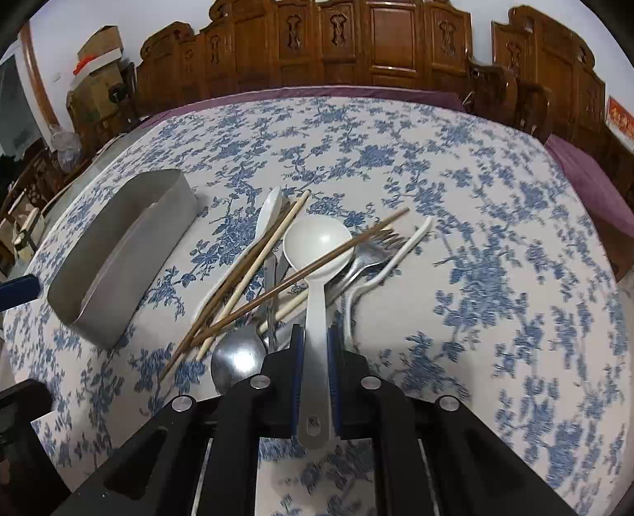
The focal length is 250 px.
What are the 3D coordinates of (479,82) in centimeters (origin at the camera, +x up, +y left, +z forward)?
(61.4, -55.7, 57.7)

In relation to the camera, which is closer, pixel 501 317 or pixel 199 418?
pixel 199 418

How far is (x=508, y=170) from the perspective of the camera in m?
0.279

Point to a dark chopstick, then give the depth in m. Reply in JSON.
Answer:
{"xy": [297, 277], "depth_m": 0.179}

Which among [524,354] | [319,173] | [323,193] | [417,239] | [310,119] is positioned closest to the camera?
[524,354]

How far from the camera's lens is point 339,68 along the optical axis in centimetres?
92.1

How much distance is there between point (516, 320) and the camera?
6.06 inches

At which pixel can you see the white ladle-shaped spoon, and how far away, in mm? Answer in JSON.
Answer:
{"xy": [317, 245], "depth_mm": 202}

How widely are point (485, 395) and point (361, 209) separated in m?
0.198

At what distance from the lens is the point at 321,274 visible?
185 mm

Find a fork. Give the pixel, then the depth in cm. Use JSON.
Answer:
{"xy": [372, 253], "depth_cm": 19.6}

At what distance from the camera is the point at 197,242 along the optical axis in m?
0.244

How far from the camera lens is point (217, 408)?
68 millimetres

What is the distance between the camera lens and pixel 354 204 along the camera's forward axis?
251 mm

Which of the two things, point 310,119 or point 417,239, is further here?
point 310,119

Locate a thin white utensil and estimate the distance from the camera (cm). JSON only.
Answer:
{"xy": [382, 273], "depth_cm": 19.1}

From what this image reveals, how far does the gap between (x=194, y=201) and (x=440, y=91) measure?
1.087 metres

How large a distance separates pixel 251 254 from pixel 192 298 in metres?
0.066

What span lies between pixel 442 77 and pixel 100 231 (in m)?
1.236

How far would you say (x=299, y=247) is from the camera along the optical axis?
201 mm

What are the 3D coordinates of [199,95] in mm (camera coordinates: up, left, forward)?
(1004, 711, 1190)
